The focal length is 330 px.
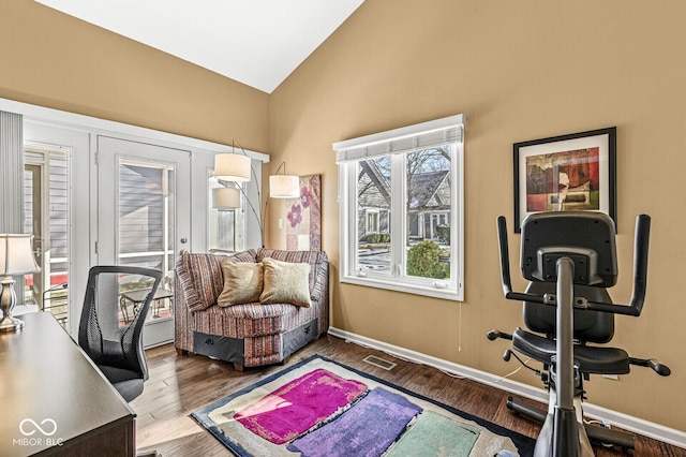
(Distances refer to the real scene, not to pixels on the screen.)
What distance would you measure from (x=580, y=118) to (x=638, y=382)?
1.70 meters

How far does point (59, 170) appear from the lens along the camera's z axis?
2.76m

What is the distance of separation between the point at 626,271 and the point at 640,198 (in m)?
0.45

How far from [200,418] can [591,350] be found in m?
2.27

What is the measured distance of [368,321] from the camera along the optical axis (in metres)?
3.33

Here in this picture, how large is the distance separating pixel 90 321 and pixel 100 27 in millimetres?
2614

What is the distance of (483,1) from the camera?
2.58 meters

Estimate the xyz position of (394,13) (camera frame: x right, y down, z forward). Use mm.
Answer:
(486, -2007, 3082)

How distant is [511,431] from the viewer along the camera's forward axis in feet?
6.45

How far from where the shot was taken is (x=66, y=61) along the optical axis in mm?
2717

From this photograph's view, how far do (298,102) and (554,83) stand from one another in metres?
2.64

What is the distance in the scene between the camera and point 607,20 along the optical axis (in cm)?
209

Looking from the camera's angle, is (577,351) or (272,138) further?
(272,138)

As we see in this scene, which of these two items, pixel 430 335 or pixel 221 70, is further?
pixel 221 70

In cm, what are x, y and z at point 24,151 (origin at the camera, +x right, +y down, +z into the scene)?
(-250, -60, 258)

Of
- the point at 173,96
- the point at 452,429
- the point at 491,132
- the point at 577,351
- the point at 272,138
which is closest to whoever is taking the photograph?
the point at 577,351

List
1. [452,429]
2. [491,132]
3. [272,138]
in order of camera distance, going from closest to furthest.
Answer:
[452,429] < [491,132] < [272,138]

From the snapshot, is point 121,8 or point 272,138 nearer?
point 121,8

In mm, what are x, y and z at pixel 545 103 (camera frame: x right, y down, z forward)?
(1415, -874, 2311)

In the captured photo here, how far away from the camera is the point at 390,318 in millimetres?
3160

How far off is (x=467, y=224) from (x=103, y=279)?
2533 millimetres

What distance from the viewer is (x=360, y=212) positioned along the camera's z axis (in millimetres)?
3521

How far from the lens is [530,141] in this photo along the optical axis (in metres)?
2.36
